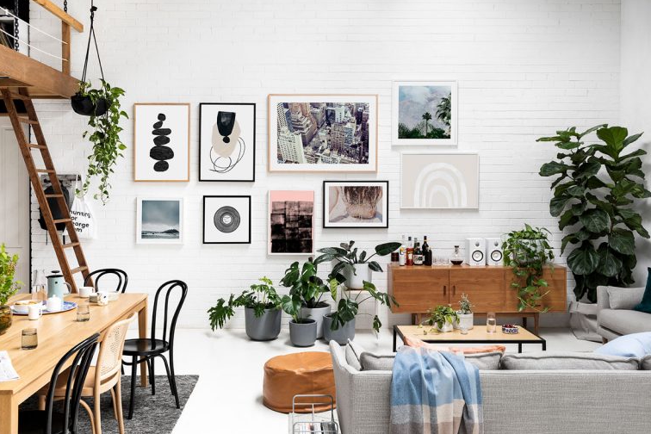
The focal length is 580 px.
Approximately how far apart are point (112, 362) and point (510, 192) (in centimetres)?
506

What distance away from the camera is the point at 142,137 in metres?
6.78

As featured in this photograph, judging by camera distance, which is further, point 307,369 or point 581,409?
point 307,369

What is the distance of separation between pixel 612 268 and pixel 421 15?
11.7ft

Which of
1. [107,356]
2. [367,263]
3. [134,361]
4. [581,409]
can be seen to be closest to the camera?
[581,409]

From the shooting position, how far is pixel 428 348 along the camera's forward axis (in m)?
3.11

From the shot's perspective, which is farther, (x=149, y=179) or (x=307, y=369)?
(x=149, y=179)

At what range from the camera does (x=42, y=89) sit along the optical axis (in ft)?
19.6

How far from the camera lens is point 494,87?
6.92 m

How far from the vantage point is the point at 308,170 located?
6.86 m

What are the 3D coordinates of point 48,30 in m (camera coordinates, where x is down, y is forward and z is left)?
(-2.13, 6.70, 3.17)

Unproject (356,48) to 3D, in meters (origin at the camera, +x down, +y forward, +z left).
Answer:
(-1.98, 6.88, -0.36)

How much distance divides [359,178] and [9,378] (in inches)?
192

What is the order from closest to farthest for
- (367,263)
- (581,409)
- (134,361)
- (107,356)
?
(581,409) → (107,356) → (134,361) → (367,263)

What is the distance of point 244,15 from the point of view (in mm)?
6819

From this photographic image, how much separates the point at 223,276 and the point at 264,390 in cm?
269

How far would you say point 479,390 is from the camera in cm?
269

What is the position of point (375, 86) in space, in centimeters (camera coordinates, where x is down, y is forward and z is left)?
(-154, 690, -58)

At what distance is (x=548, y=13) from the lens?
22.7 ft

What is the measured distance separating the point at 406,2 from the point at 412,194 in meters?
2.26

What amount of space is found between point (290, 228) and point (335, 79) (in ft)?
6.01

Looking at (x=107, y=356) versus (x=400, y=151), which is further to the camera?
(x=400, y=151)

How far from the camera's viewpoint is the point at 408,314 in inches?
274
